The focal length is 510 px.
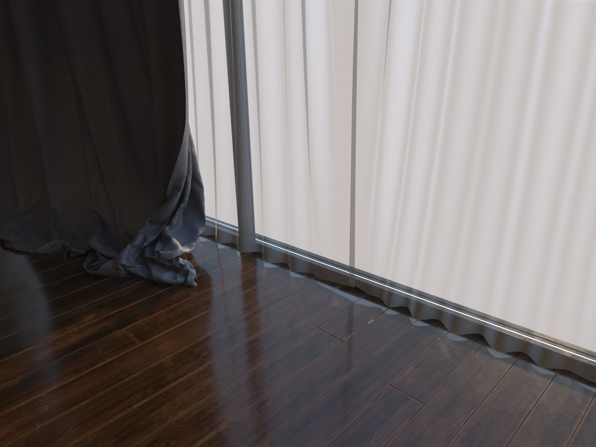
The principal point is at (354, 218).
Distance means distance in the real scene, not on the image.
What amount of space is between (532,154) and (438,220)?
15.9 inches

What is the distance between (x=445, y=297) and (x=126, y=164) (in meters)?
1.67

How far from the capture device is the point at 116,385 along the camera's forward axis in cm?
161

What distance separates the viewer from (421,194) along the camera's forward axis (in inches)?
72.3

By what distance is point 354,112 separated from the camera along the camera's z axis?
185 cm

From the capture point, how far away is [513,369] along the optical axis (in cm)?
174

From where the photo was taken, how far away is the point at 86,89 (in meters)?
2.40

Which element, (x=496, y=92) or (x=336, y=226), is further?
(x=336, y=226)

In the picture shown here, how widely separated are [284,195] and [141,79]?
32.6 inches

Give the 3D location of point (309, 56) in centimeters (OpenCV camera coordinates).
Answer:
(-16, -58, 184)

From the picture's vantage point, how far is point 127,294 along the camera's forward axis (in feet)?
6.87

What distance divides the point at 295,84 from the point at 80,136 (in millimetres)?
1335

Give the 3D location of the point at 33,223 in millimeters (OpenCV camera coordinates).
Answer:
(-1623, 24, 2590)

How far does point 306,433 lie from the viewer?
1456 millimetres

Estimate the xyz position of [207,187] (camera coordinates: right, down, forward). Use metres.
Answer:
(-0.71, -0.15, 2.48)

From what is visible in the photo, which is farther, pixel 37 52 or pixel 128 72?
pixel 37 52

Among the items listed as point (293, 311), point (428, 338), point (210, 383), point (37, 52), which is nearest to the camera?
point (210, 383)

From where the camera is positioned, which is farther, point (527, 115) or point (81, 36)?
point (81, 36)

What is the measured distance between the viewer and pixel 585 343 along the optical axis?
1.64 m

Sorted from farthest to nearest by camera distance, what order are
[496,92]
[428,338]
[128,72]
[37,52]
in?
[37,52]
[128,72]
[428,338]
[496,92]

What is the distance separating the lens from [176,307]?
202cm

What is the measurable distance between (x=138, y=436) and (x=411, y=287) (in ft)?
3.47

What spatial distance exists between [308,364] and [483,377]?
0.58 metres
